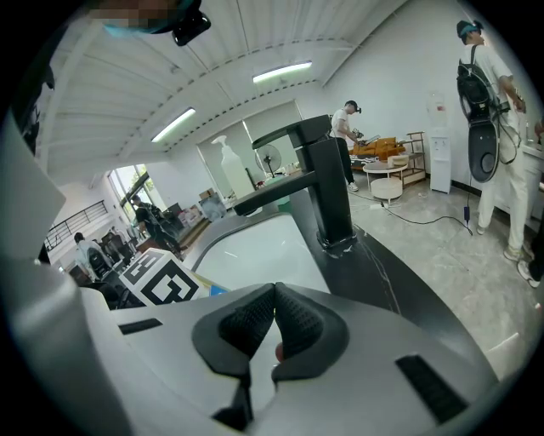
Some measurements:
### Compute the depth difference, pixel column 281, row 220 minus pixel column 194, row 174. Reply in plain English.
Just about -359 cm.

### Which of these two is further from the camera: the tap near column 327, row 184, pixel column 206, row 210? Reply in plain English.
Pixel column 206, row 210 is the more distant one.

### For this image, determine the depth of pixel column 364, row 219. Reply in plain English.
Roughly 146 cm from the viewpoint.

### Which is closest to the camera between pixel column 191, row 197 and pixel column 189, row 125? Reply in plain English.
That would be pixel column 189, row 125.

